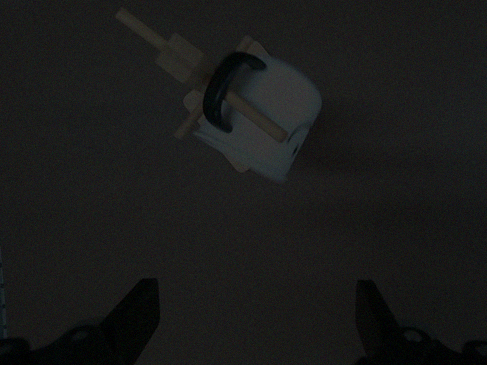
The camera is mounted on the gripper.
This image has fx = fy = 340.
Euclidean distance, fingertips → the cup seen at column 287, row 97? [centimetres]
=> Around 16.2 cm
